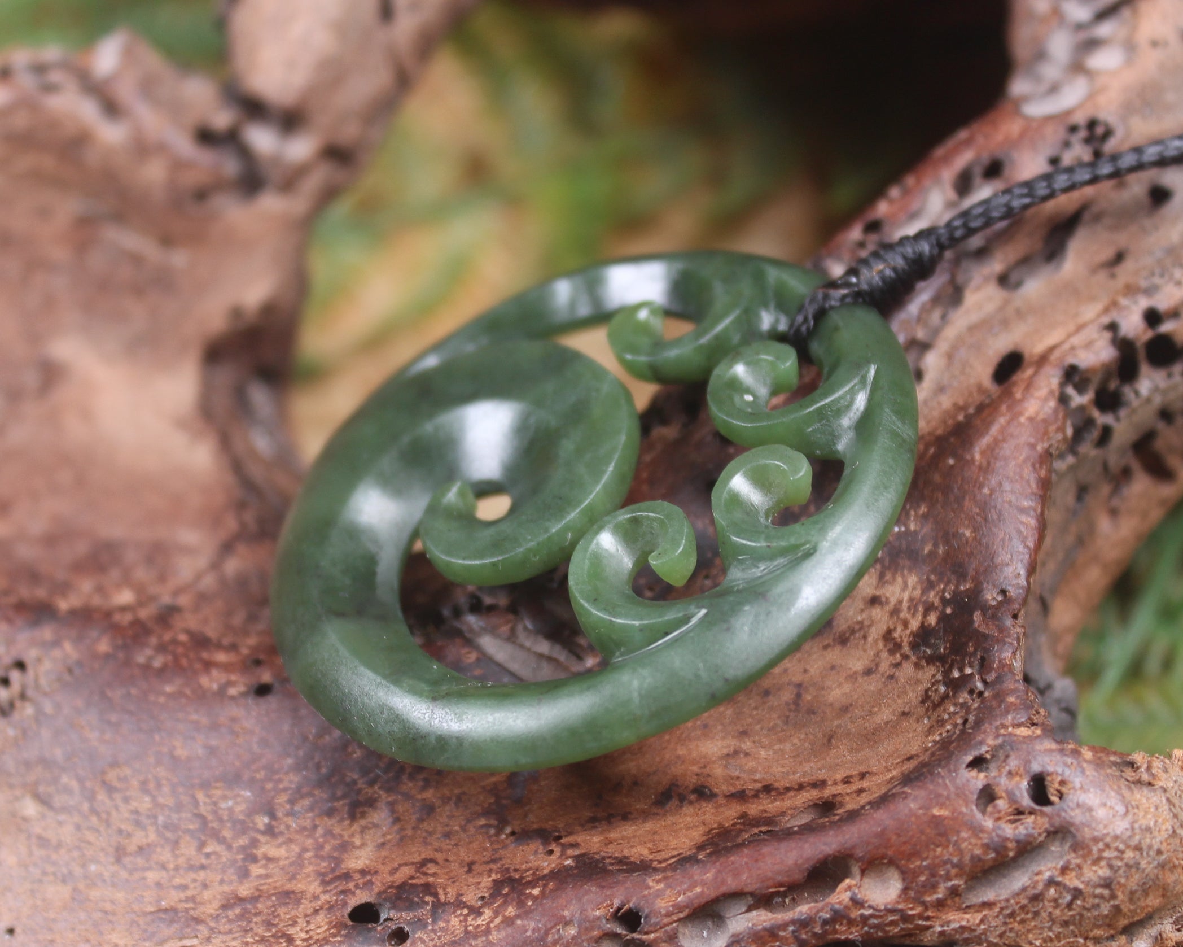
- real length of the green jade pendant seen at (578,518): 0.04 metres
